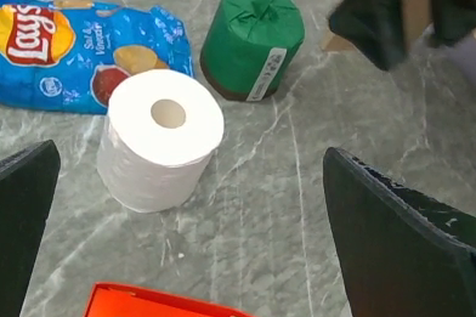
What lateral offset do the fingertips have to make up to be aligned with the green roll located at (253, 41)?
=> 2.1 inches right
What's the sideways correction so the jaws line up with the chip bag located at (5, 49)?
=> 8.7 inches left
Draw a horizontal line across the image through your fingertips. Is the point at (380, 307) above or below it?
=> below
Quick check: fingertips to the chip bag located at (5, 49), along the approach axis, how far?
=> 11.5 inches
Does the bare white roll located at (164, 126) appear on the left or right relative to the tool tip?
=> left
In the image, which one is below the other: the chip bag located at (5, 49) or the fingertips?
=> the fingertips
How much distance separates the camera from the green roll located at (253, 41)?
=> 21.5 inches
